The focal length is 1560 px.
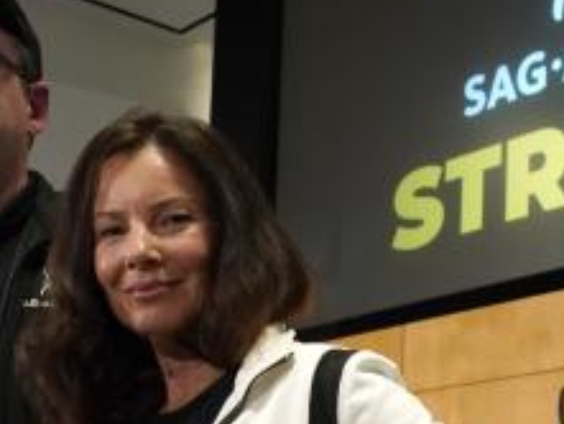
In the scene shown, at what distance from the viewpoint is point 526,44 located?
4.75 meters

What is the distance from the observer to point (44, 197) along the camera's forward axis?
1.83 m

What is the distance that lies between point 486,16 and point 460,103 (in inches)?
11.1

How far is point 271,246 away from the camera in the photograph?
144 cm

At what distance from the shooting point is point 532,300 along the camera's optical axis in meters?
4.47

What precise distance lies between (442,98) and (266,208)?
143 inches

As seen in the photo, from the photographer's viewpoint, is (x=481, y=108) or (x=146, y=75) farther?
(x=146, y=75)

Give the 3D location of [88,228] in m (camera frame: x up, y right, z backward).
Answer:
(-0.02, -0.19, -1.51)

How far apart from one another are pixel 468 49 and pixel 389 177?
1.62 ft

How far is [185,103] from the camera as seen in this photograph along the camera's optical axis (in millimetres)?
8104

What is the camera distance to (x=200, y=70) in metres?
8.11

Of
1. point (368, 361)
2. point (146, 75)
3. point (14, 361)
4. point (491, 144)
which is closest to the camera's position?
point (368, 361)

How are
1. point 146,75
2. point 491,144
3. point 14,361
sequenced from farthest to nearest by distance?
1. point 146,75
2. point 491,144
3. point 14,361

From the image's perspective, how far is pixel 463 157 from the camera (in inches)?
192

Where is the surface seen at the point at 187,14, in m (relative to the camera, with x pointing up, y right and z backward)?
(1.00, -0.48, -7.89)

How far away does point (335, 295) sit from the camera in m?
5.24

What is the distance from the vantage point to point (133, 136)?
4.88 feet

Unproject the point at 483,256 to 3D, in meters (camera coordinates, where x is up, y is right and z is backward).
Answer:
(-0.13, 0.60, -4.70)

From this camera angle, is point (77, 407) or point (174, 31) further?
point (174, 31)

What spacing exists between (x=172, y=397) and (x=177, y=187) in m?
0.20

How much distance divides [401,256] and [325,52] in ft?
3.15

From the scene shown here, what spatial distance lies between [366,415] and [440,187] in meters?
3.70
